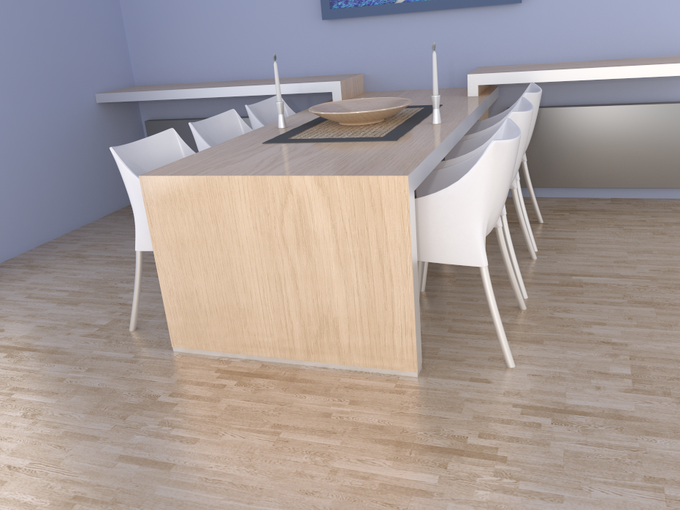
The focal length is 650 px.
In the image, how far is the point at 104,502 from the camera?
178 centimetres

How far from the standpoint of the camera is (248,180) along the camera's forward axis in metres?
2.21

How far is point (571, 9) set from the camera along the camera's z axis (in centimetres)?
377

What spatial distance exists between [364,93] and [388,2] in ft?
1.89

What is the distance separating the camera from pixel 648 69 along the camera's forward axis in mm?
3340

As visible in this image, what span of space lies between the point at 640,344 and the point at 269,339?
4.43ft

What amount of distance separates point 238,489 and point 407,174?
1.05 metres

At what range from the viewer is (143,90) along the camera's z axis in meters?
4.50

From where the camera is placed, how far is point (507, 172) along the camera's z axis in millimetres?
2182

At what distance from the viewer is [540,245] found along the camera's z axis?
11.0 ft

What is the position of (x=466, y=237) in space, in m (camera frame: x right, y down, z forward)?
(0.43, -0.06, 2.18)

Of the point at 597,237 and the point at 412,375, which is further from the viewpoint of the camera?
the point at 597,237

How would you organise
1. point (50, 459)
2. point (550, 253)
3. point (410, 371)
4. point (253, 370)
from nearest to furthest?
point (50, 459), point (410, 371), point (253, 370), point (550, 253)

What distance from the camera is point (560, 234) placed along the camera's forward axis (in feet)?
11.5

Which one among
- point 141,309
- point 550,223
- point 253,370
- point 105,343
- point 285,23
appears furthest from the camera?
point 285,23

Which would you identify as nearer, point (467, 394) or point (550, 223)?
point (467, 394)

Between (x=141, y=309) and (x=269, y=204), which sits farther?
(x=141, y=309)

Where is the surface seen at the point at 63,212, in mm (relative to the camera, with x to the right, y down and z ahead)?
(-1829, -278, 4311)

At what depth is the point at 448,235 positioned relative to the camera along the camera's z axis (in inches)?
86.5

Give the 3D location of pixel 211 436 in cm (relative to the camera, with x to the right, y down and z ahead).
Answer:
(-40, 57, 203)

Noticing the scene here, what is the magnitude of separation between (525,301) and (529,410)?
2.69 ft

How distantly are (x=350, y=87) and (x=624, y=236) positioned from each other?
186 centimetres

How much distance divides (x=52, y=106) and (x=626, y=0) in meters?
3.54
